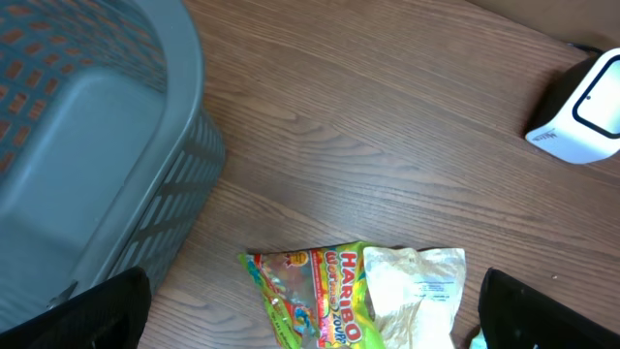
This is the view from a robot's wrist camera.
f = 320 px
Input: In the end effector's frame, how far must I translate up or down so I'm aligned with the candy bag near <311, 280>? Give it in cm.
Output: 21.8 centimetres down.
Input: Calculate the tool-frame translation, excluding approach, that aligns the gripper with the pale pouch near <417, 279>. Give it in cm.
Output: 12.8 centimetres to the right, then 20.9 centimetres down.
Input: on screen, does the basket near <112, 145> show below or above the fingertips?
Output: Above.
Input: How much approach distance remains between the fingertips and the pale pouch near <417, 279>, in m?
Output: 0.217 metres.
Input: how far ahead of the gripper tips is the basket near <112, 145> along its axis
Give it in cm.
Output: 32.7 centimetres.
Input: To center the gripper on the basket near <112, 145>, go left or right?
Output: Left.
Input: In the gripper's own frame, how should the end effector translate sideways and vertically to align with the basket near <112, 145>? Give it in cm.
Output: 27.0 centimetres to the left, then 7.7 centimetres down.
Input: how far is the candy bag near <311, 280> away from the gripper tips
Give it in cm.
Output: 31.4 centimetres.
